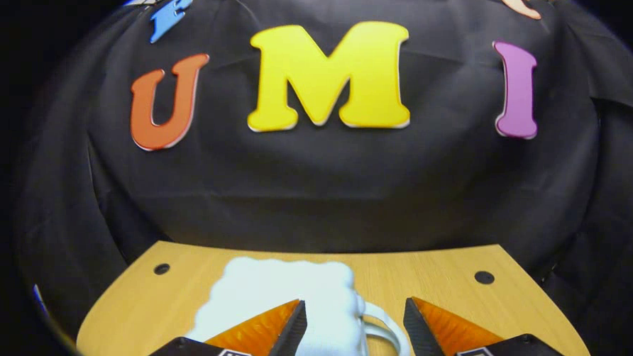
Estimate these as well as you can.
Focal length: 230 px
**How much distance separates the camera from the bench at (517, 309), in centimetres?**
23.6

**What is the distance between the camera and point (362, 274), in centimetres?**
45.8

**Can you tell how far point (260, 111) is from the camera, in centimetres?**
46.8

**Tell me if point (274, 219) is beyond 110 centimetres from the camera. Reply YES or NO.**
NO

